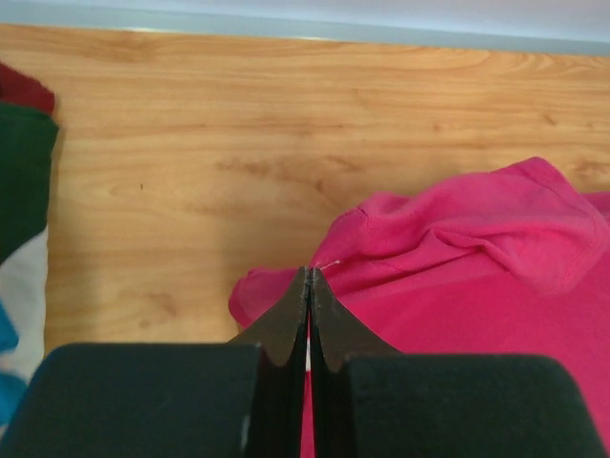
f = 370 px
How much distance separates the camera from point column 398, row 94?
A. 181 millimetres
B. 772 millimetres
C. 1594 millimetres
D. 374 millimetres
D.
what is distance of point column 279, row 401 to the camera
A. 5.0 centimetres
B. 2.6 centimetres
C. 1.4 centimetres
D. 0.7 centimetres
A.
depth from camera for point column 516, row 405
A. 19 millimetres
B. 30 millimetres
B.
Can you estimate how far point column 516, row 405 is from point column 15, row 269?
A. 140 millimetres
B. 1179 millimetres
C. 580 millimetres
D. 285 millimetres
D.
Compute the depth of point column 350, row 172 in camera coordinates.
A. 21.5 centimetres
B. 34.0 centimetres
B.
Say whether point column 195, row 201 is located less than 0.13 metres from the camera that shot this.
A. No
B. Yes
A.
